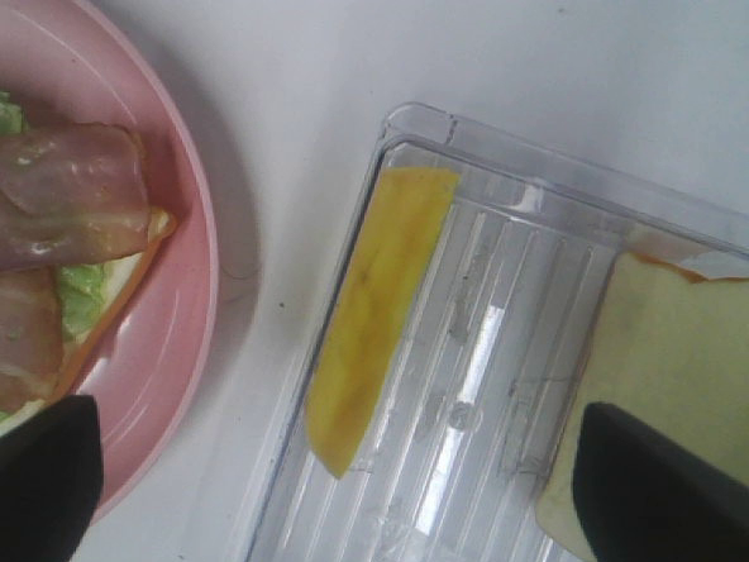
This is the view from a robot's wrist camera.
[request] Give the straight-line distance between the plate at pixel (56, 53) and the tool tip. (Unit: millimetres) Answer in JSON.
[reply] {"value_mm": 175}
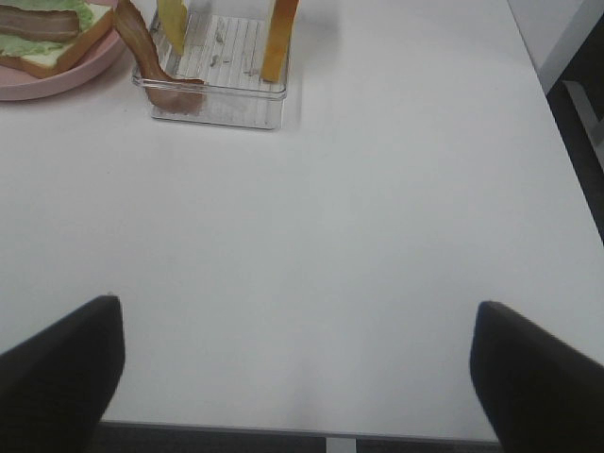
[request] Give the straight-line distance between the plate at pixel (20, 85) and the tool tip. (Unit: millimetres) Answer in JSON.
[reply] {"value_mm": 401}
